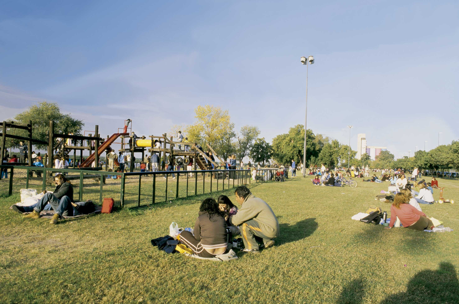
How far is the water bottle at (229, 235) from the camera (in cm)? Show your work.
Edges: (229, 226), (229, 243)
True size ≈ 34.0 cm
Size in pixels = 243 - 226 = 17 px
Focal length ≈ 280 px
Distance from the camera = focal length * true size / size in pixels = 280 * 34.0 / 17 = 560.0 cm
